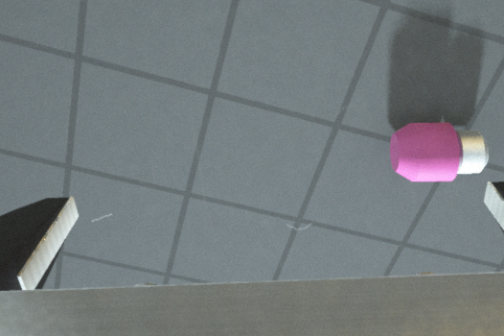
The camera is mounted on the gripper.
Taken left-right from the claw, the plug at (437, 152) is located 6.2 centimetres to the right.
Before approaching the spot at (73, 37), the arm must first move 8.0 centimetres to the left and 1.6 centimetres up.
With the gripper as reference, the spot at (96, 121) sits to the left.
To be level with the plug at (437, 152), the gripper must still advance 5.9 centimetres.
The remaining forward travel before the fingers are even with the spot at (96, 121) is 8.5 centimetres.
In the photo, the spot at (435, 91) is found to the right of the gripper.
